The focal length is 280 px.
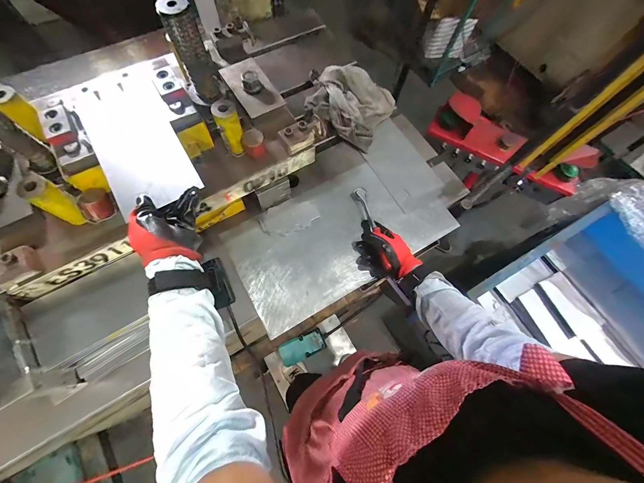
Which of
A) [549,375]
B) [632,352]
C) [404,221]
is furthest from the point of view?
[632,352]

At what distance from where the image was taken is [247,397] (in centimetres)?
126.0

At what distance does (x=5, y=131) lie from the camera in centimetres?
40.6

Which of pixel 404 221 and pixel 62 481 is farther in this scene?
pixel 62 481

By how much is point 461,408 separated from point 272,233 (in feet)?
1.597

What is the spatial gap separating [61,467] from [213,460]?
1.439 metres

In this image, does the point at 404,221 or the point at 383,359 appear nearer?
the point at 383,359

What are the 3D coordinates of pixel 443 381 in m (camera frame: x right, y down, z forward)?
(0.113, 0.130, 0.260)

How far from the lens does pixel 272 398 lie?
1.266m

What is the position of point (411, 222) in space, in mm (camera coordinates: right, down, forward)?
(212, -45, 665)

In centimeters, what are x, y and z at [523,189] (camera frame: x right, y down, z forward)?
(80.6, -20.8, 112.2)

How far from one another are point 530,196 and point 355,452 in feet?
4.197

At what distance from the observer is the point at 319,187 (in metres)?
0.675

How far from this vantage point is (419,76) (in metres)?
2.400

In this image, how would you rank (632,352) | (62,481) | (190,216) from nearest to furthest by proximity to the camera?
(190,216), (62,481), (632,352)

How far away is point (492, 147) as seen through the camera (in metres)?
1.063

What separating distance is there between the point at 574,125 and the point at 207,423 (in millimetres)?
657

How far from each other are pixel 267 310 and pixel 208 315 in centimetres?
23.3

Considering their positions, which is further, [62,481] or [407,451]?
[62,481]

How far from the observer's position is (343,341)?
53.17 inches

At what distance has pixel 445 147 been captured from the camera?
116.3 centimetres

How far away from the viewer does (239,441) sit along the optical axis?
0.268 m

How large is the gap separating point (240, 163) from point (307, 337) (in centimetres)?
93.1
